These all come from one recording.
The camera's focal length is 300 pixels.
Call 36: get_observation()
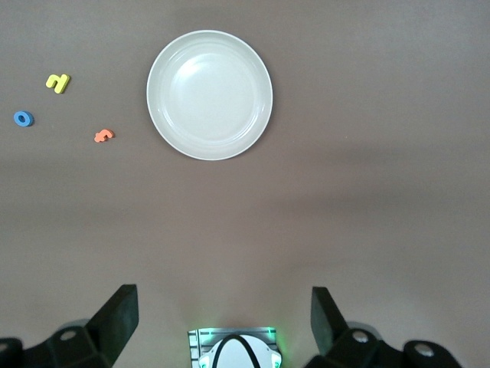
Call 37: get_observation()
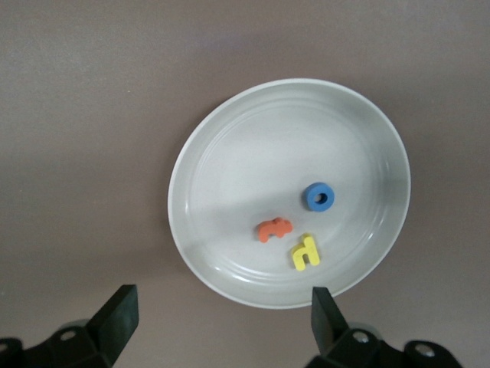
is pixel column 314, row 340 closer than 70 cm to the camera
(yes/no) yes
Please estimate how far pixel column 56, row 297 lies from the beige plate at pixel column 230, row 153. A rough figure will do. Taking depth into account, pixel column 56, row 297 and the beige plate at pixel column 230, row 153 are 21 cm apart.
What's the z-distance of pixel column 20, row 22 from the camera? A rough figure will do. The distance from the camera to pixel column 20, row 22 is 20 cm.
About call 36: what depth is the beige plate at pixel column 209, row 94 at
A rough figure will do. The camera is separated from the beige plate at pixel column 209, row 94 by 48 cm.
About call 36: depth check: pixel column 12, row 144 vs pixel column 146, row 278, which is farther Of pixel column 12, row 144 and pixel column 146, row 278, the one farther from the camera is pixel column 146, row 278.
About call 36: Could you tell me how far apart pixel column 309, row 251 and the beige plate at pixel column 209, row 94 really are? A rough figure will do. The Euclidean distance from pixel column 309, row 251 to the beige plate at pixel column 209, row 94 measures 35 cm.
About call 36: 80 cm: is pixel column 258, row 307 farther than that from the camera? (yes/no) no
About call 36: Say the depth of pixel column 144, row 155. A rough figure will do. The depth of pixel column 144, row 155 is 52 cm.
